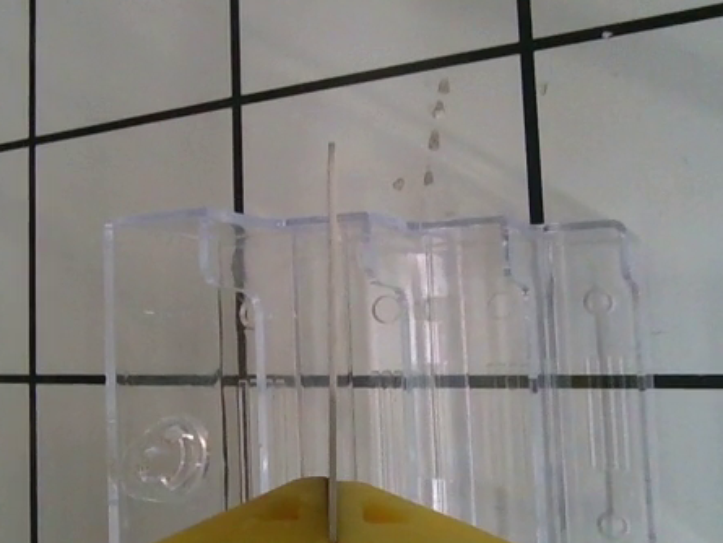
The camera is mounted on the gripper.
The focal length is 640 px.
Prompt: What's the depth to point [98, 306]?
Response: That's 245 millimetres.

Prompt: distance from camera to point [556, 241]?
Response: Close to 190 millimetres.

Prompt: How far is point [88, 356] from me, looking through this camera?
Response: 245 millimetres, roughly.

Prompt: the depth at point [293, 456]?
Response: Close to 213 millimetres.

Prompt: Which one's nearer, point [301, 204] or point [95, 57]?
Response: Point [301, 204] is closest.

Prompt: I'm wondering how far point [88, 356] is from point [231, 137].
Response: approx 103 millimetres

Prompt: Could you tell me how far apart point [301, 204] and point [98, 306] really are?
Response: Roughly 94 millimetres in a straight line.

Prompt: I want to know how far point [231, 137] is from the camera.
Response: It's roughly 229 millimetres from the lens.

